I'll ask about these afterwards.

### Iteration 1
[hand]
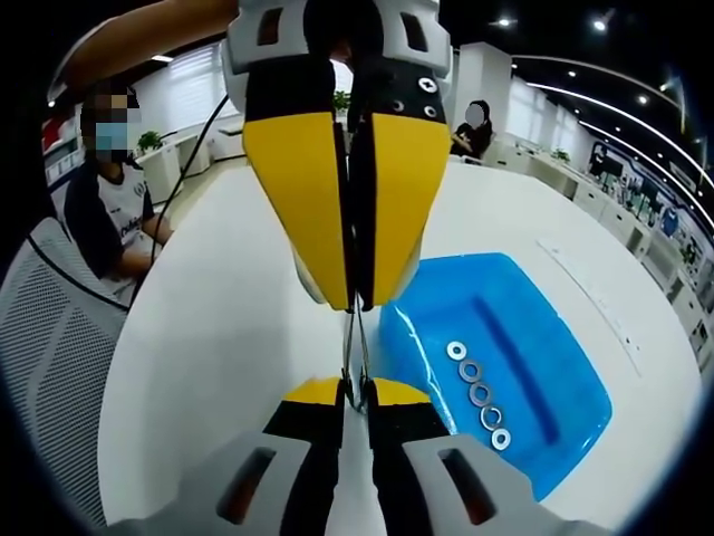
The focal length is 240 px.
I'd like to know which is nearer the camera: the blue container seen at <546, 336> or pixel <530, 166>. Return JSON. {"answer": "blue container seen at <546, 336>"}
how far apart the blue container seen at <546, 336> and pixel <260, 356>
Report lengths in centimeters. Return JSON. {"answer_cm": 21.1}
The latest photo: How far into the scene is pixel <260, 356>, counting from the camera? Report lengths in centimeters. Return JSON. {"answer_cm": 15.3}

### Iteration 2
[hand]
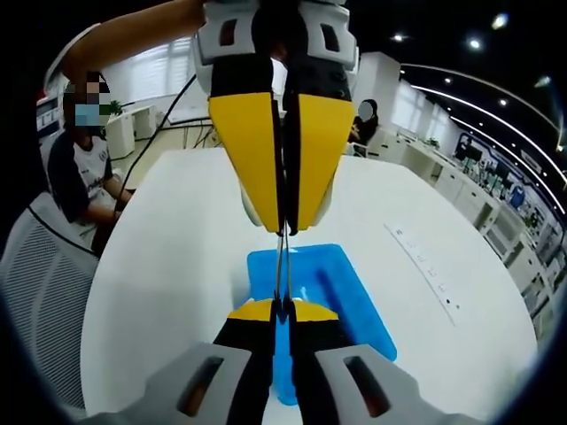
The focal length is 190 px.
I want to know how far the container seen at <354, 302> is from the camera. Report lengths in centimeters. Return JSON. {"answer_cm": 19.3}

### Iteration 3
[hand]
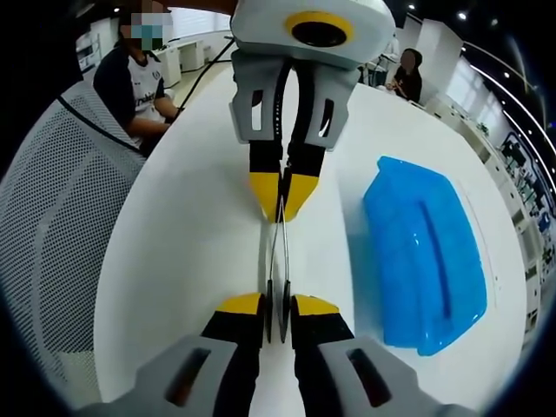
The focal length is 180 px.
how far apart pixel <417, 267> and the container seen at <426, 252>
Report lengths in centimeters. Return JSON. {"answer_cm": 9.4}
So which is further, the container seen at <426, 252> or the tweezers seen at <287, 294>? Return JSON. {"answer": "container"}
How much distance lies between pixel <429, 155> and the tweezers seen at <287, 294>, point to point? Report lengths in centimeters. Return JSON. {"answer_cm": 38.9}
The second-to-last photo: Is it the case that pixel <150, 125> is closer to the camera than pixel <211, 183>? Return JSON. {"answer": false}
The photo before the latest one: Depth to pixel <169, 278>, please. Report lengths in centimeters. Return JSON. {"answer_cm": 20.9}
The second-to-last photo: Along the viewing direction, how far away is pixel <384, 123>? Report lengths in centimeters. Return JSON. {"answer_cm": 362.1}
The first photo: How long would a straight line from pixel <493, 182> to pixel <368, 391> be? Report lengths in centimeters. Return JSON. {"answer_cm": 64.6}
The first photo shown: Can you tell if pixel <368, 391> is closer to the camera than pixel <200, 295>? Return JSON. {"answer": true}
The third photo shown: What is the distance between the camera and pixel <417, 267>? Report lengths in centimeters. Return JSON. {"answer_cm": 9.1}
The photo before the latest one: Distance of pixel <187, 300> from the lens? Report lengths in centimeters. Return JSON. {"answer_cm": 19.2}
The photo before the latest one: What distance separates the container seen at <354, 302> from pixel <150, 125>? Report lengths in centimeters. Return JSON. {"answer_cm": 430.9}
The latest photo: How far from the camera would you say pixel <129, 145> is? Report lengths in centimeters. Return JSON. {"answer_cm": 16.0}
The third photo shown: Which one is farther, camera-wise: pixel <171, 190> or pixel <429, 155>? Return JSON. {"answer": "pixel <429, 155>"}
